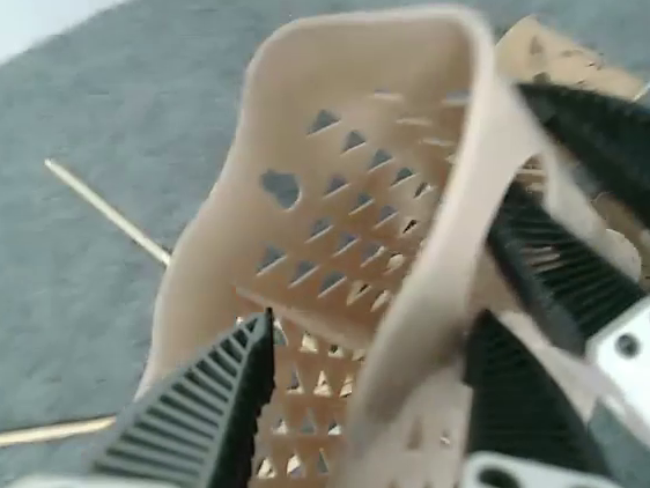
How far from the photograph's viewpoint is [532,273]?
0.15 meters

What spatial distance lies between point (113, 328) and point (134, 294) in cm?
2.5

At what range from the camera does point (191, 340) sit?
0.20 meters

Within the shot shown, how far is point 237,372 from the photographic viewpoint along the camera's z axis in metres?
0.10

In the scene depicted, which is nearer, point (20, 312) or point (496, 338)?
point (496, 338)

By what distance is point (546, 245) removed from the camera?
5.87 inches

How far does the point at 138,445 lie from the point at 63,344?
0.957ft

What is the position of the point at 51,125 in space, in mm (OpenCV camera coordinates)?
(-210, -91, 404)

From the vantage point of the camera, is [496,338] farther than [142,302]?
No

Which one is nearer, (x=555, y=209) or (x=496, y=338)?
(x=496, y=338)

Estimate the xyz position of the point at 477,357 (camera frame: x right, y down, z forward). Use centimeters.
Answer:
(3.2, 2.4, 10.8)

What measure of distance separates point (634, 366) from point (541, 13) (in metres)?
0.30

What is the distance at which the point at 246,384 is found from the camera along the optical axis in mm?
103

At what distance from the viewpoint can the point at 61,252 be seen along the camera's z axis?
1.198 ft

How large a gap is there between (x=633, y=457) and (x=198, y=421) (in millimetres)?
282

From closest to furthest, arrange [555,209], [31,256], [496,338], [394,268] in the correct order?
[496,338]
[555,209]
[394,268]
[31,256]

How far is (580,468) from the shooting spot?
7.8 centimetres

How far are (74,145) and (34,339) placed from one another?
0.481 feet

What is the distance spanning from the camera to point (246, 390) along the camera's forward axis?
4.04 inches

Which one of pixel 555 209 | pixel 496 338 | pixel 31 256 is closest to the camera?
pixel 496 338

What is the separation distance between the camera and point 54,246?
368 millimetres

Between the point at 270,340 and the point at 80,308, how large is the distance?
26.9cm

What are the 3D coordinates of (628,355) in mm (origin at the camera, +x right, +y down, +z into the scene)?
(74, 27, 128)
